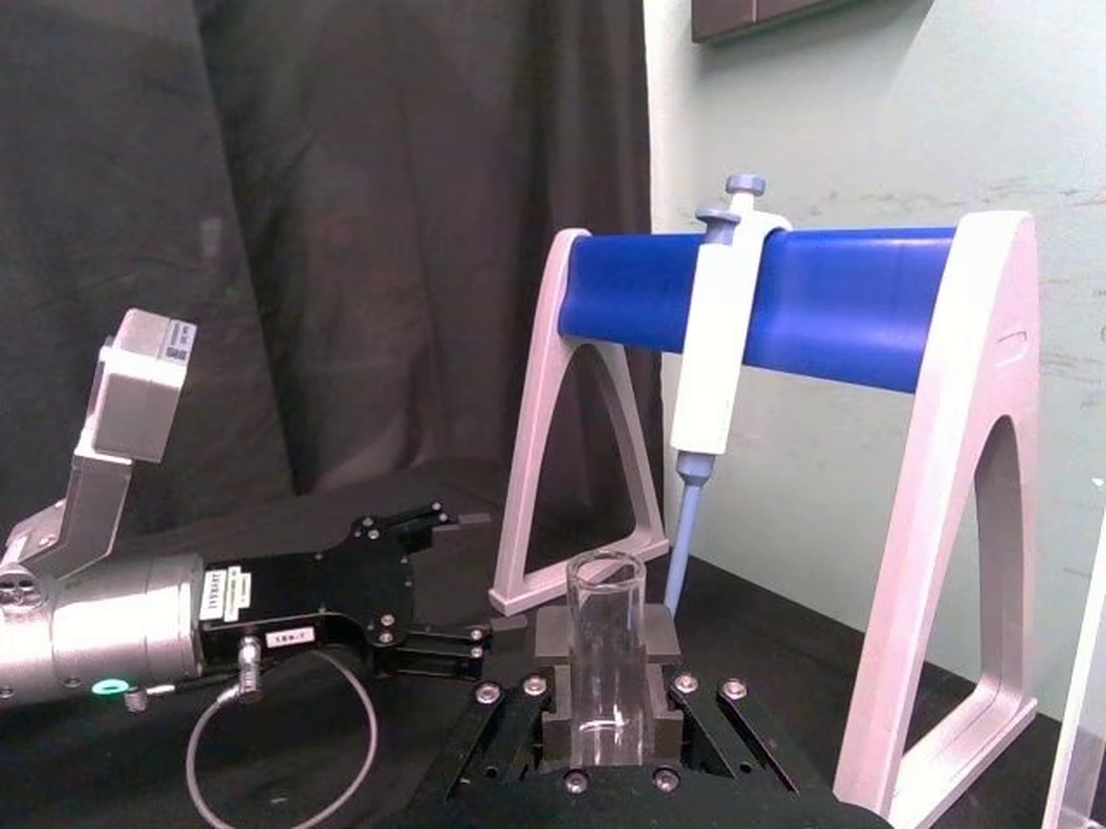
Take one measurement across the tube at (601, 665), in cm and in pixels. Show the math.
True size: about 1.6 cm
Opposite edges: (570, 668), (647, 663)
Size in pixels = sqrt((647 - 570)^2 + (668 - 663)^2) = 77 px
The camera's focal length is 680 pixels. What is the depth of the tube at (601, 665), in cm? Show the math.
Distance from the camera = focal length * true size / size in pixels = 680 * 1.6 / 77 = 14.1 cm
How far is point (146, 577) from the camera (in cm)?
30.5
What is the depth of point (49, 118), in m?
0.555
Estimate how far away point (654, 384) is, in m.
0.926
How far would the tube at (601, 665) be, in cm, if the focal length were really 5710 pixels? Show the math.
Distance from the camera = focal length * true size / size in pixels = 5710 * 1.6 / 77 = 118.6 cm
